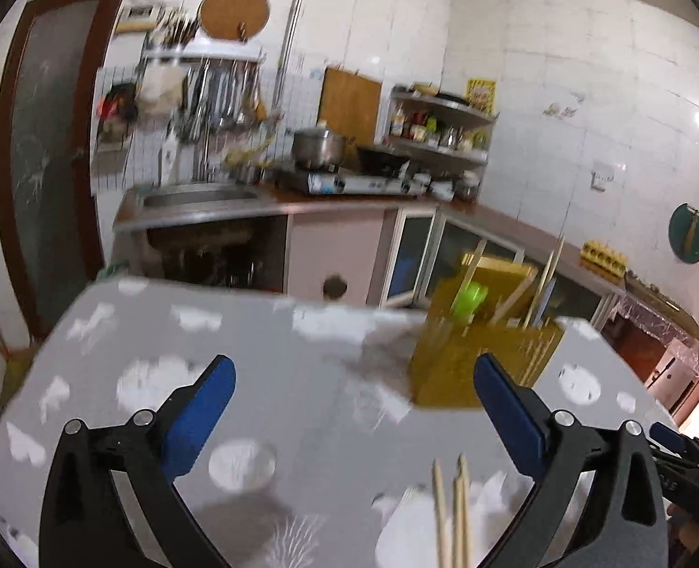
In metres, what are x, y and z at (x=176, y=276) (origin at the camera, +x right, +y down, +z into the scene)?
(-0.892, -0.036, 1.311)

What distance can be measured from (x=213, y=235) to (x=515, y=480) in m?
1.057

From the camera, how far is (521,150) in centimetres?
155.5

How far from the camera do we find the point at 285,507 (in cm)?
18.7

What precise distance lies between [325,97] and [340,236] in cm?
85.6

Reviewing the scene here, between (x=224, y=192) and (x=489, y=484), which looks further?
(x=224, y=192)

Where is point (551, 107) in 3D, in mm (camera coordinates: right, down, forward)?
(1310, -1136, 1275)

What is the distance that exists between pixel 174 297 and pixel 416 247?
1.396 metres

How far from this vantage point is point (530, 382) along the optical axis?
0.982ft

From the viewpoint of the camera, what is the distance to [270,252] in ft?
3.843

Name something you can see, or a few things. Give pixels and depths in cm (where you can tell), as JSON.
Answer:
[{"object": "sink", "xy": [197, 198], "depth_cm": 94.9}, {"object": "door", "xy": [46, 165]}, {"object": "grey patterned table", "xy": [282, 400], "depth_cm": 29.1}, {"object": "green-handled utensil", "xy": [467, 299], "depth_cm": 23.8}, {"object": "yellow perforated utensil holder", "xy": [460, 358], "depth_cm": 27.7}, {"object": "pot", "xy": [317, 148], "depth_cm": 117.0}]

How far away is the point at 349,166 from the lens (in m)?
1.611

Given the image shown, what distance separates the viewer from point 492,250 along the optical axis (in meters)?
1.357

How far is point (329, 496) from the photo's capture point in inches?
8.07

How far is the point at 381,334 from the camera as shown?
1.364ft

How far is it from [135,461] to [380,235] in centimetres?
145.9

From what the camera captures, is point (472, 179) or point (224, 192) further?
point (472, 179)

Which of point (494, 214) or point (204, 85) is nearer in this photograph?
point (204, 85)
